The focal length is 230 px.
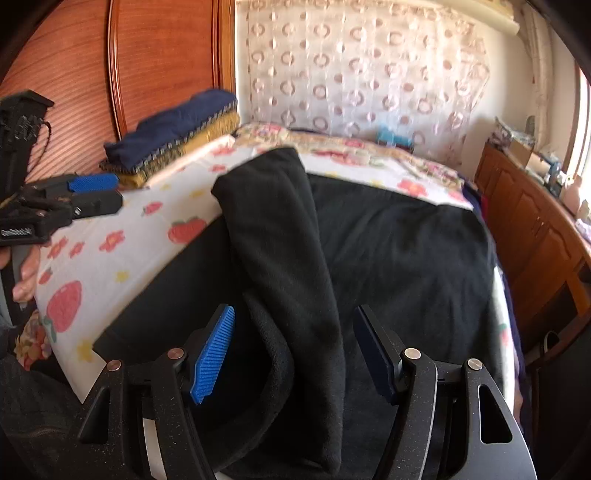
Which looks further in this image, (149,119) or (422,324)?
(149,119)

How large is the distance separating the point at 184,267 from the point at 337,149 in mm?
1187

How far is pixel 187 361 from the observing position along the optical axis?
0.068m

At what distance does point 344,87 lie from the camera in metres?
1.571

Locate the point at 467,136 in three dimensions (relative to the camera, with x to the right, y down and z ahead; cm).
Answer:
(150.0, -100.3, 136.4)

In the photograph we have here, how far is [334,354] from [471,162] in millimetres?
2266

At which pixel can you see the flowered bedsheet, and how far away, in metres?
(122, 244), 0.219 metres

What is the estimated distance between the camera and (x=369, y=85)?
1.481m

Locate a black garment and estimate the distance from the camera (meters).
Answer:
(388, 251), 0.194 meters

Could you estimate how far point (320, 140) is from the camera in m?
1.261

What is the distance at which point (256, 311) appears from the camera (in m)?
0.128

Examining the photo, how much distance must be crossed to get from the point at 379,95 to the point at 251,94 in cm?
123.5

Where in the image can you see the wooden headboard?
(159,63)

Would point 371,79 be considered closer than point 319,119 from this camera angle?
Yes

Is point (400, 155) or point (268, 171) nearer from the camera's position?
point (268, 171)

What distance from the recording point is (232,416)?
101 mm

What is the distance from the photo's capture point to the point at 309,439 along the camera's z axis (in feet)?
0.293

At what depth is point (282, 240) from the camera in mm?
163

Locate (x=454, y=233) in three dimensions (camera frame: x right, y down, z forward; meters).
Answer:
(0.172, -0.020, 0.202)

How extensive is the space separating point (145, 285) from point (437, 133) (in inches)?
85.18
